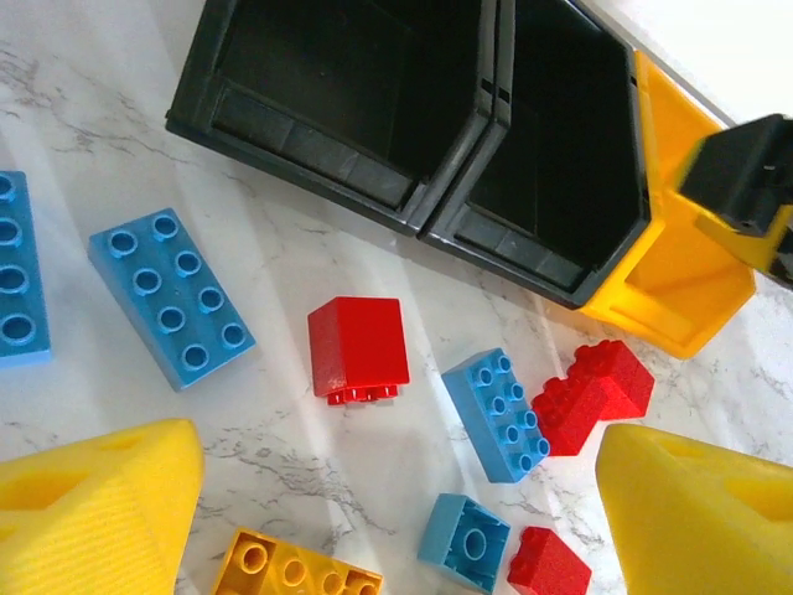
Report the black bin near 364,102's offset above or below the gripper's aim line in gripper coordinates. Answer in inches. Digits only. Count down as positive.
-1.2

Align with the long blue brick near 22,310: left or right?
left

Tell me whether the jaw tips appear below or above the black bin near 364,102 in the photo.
below

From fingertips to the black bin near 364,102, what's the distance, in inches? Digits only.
9.3

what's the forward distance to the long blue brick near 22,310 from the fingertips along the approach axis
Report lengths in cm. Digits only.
6.0

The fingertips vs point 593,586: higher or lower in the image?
higher

